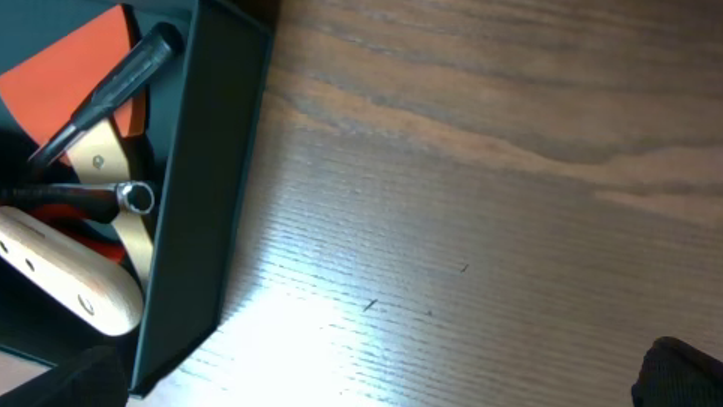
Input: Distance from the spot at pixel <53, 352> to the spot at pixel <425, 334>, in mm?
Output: Roughly 195mm
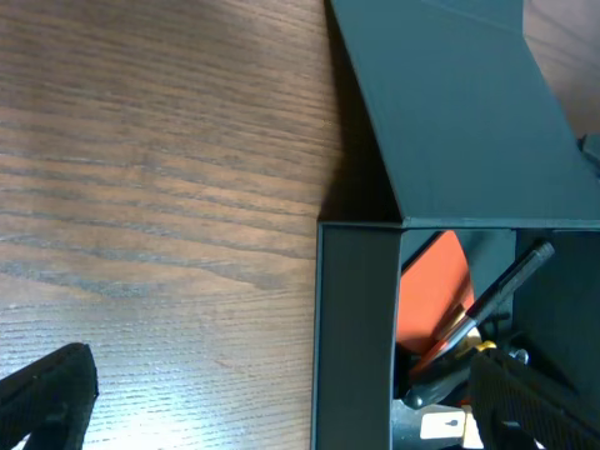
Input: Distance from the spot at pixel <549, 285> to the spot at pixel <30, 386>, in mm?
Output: Roughly 357mm
